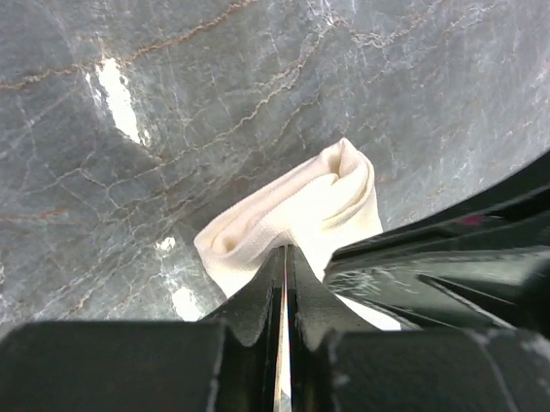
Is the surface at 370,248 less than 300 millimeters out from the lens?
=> Yep.
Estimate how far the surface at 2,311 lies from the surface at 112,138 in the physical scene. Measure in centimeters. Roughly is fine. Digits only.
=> 6
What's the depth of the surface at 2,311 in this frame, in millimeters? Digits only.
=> 121
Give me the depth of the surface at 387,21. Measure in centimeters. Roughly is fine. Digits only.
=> 17
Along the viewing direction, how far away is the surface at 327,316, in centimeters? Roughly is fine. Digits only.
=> 8
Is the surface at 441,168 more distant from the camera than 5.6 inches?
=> Yep.
